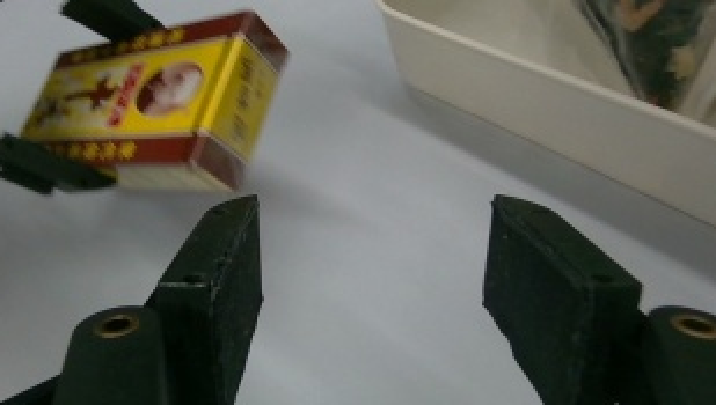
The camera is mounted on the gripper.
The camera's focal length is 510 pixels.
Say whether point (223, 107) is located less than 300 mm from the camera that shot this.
Yes
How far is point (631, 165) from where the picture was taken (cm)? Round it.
Depth: 18 cm.
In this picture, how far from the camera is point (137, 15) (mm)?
193 mm, roughly.
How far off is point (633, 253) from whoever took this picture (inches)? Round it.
Its depth is about 7 in.
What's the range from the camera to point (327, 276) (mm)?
Roughly 201 mm from the viewpoint.
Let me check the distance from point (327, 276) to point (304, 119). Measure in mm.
Around 93 mm, point to point.
